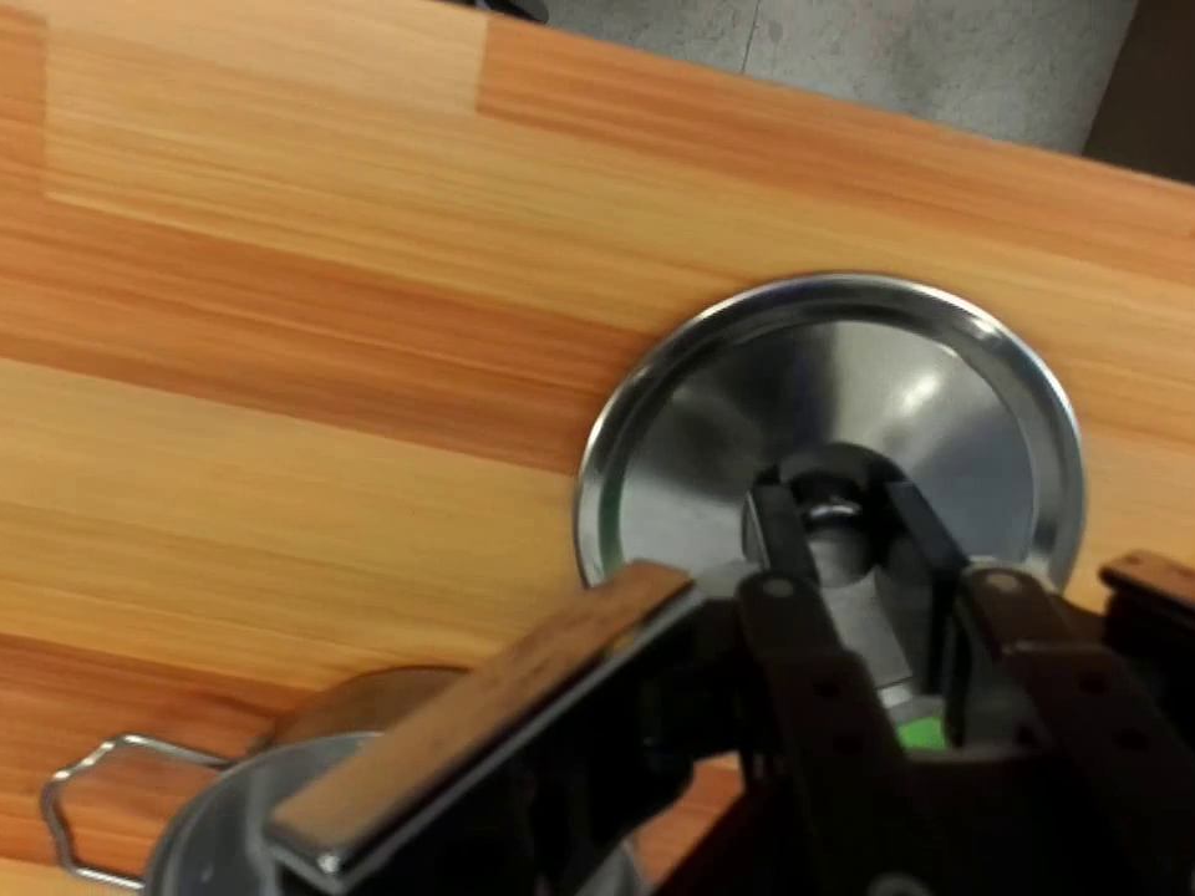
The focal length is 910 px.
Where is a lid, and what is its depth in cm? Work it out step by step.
Position in the image: (834, 359)
Edges: (594, 429), (1076, 429)
Span in the image = 1076 - 594 = 482 px
Actual span ≈ 9.0 cm
Distance = focal length × actual span / span in the image = 910 × 9.0 / 482 = 17.0 cm
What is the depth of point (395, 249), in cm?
16.1
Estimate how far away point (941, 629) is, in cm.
12.8
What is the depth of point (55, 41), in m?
0.150
